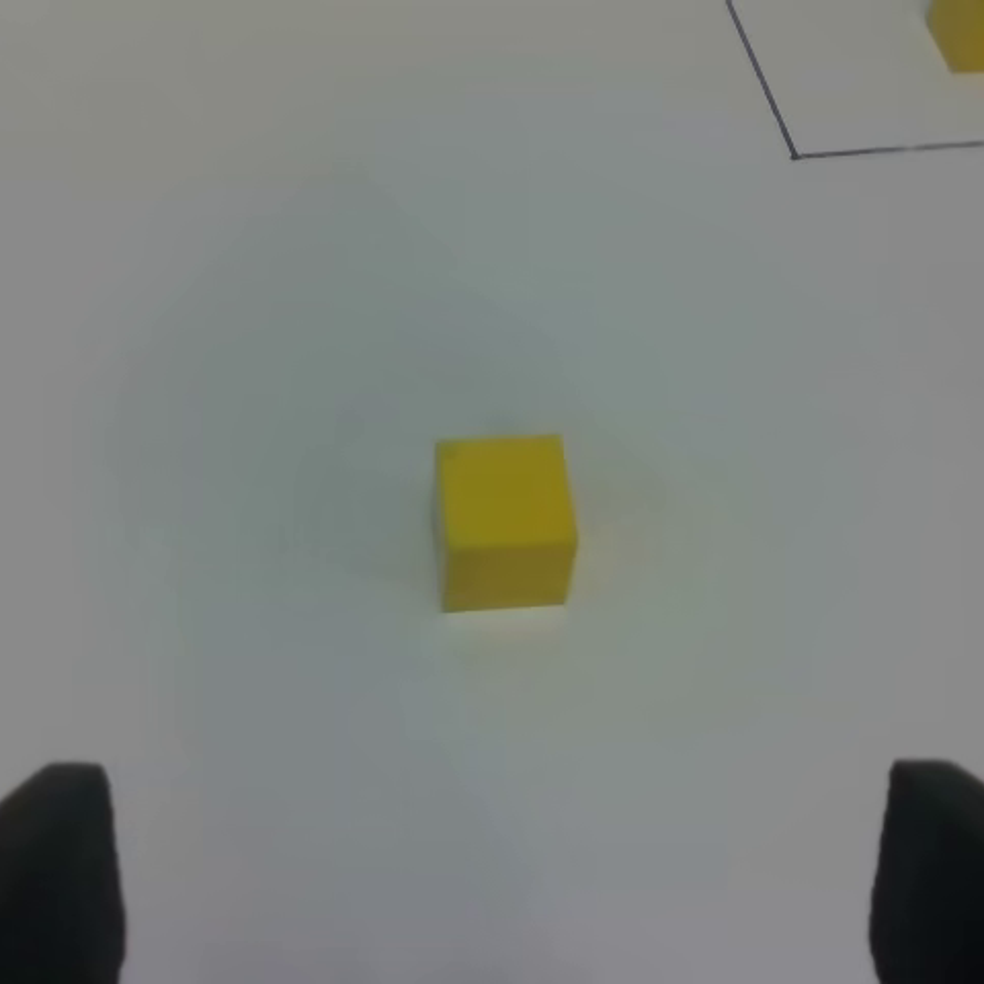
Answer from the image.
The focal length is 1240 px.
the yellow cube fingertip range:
24 centimetres
